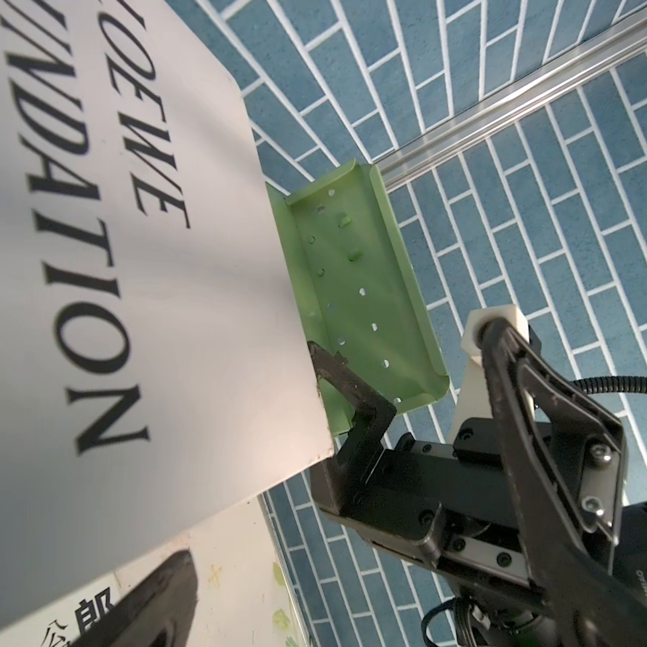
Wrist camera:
Give the lateral move that would center the gripper on the LOEWE book at column 64, row 252.
=> Best guess: 67 mm left.
How far forward until the jaws are level with the LOEWE book at column 64, row 252?
=> Around 20 mm to go.
